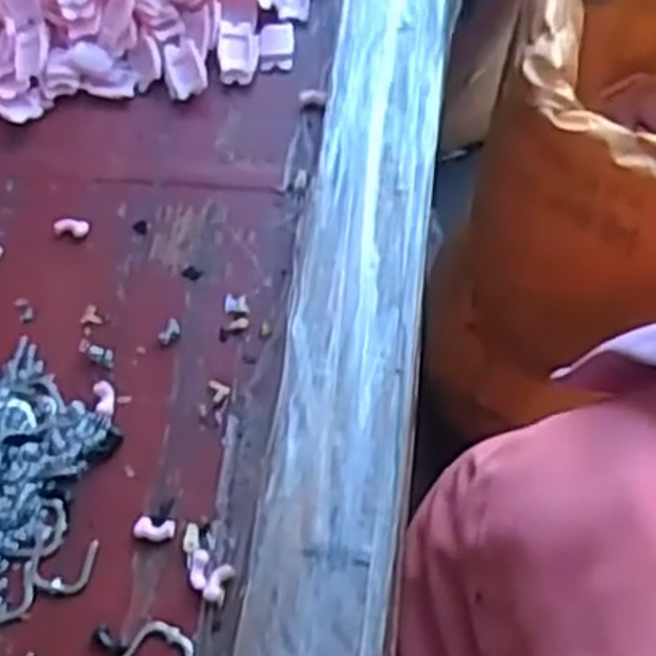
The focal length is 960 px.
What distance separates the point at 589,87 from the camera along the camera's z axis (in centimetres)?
97.8

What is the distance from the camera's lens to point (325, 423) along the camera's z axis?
11.44 inches

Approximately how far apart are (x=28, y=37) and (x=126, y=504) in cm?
20.1

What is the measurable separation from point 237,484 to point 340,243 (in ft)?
0.285

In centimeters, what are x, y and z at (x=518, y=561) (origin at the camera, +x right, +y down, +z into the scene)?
(6.8, 8.4, 34.2)

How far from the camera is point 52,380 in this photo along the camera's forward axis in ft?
1.047

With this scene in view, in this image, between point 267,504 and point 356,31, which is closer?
point 267,504

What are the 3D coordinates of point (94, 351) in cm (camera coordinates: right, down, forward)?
(-7.9, 0.8, 32.2)

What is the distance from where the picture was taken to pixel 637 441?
0.321 metres

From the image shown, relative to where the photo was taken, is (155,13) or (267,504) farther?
(155,13)

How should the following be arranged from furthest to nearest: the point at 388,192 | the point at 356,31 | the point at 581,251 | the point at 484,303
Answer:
the point at 484,303, the point at 581,251, the point at 356,31, the point at 388,192

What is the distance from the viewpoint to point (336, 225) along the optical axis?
32.5 centimetres

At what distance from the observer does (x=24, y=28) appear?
0.386 m

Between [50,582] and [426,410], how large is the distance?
758mm

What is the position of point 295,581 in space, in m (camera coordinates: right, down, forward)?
(-0.009, 0.071, 0.266)

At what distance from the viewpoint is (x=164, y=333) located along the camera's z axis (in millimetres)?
324

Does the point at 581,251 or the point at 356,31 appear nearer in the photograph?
the point at 356,31

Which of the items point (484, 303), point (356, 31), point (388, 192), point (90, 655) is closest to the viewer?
point (90, 655)

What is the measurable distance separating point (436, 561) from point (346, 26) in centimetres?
21.8

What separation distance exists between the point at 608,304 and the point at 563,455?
1.236ft

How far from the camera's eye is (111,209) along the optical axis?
355mm

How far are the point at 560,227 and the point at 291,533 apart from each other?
1.571 ft

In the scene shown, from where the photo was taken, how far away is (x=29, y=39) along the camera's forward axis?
1.258 feet
